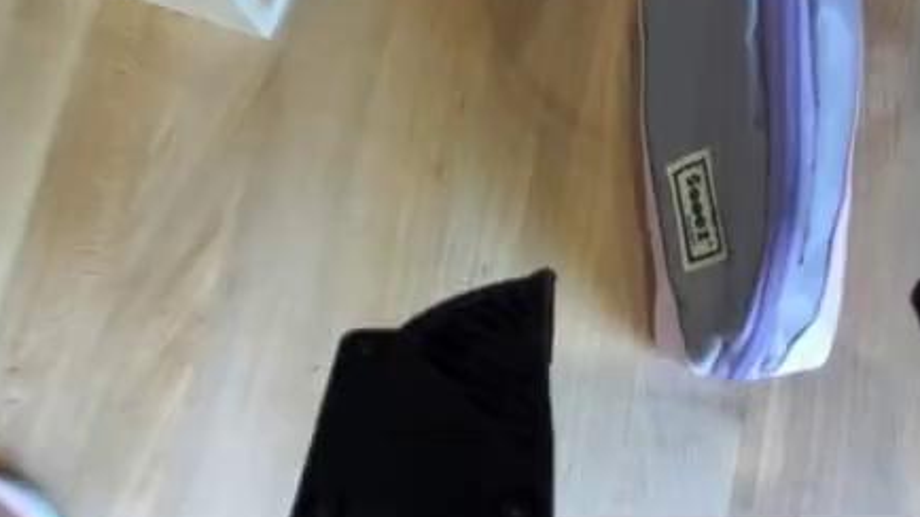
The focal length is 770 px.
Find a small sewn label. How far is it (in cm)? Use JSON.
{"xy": [690, 168], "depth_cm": 28.6}
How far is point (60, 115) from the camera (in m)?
0.353
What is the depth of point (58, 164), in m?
0.349
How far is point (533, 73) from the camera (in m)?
0.350
